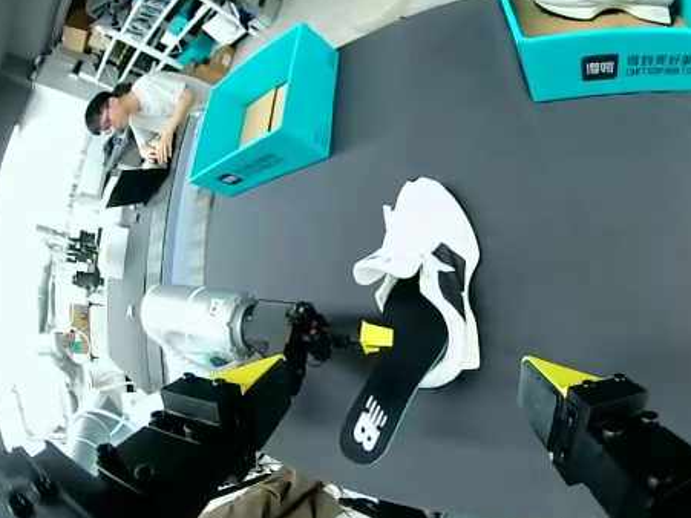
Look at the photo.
The depth at point 180,394 is 0.07m.
Point 363,446 appears at a camera distance of 0.31m.
Seen from the camera, point 186,357 lies at a depth of 0.44m.
